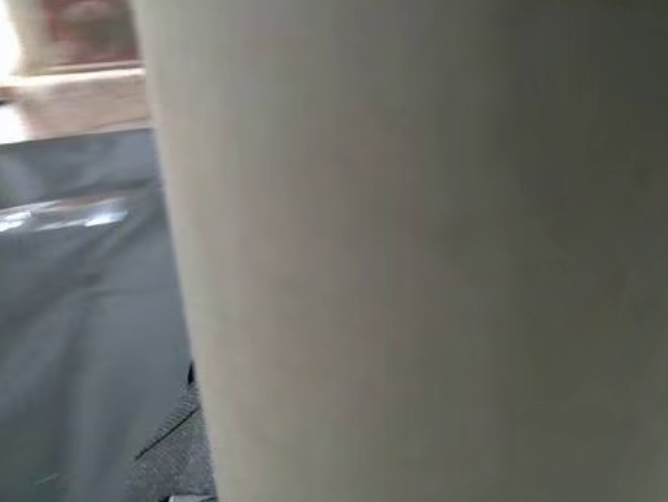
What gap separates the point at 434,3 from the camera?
3.6 cm

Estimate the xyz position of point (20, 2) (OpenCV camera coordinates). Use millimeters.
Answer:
(-478, -379, 877)

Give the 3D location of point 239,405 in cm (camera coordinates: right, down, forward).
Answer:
(-0.9, 1.5, 5.6)

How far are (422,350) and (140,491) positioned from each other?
0.134ft

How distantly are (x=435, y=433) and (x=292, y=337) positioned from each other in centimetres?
1.5

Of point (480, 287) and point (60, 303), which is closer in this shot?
point (480, 287)

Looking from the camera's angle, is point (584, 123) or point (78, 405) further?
point (78, 405)

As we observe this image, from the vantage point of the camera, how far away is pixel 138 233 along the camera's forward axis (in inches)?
17.87

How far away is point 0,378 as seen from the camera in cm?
31.5

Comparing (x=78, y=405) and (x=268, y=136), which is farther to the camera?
(x=78, y=405)

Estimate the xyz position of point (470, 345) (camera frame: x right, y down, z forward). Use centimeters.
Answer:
(1.1, 0.7, 4.6)

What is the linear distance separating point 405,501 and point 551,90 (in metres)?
0.04

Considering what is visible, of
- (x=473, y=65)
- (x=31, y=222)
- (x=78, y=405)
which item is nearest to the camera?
(x=473, y=65)

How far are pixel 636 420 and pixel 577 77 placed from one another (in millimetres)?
30

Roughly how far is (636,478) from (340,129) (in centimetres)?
4.2

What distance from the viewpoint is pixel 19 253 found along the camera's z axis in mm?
424

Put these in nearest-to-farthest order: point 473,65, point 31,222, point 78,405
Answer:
point 473,65
point 78,405
point 31,222

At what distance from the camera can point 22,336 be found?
13.61 inches

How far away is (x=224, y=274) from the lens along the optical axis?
50 millimetres

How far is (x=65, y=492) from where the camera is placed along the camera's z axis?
253 mm

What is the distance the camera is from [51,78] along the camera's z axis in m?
0.91

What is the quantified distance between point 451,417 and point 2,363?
1.126ft

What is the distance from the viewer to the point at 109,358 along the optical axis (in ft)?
1.08
